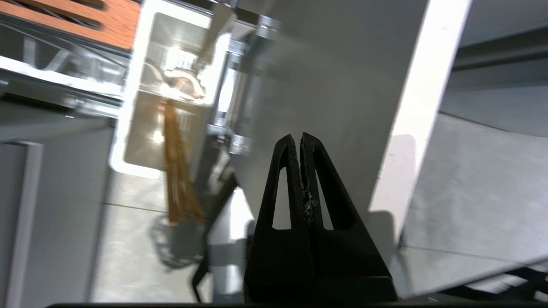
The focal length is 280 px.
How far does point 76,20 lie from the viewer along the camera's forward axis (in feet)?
0.903

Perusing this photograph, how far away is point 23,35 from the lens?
31.0 cm

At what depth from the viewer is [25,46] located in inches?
12.45

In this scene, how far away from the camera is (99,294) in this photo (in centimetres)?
90.4

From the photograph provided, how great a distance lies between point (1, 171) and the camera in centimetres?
33.8

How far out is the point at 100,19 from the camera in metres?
0.273

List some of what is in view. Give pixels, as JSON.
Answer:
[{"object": "chopsticks", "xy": [177, 179]}]

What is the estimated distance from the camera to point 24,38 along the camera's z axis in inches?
12.27
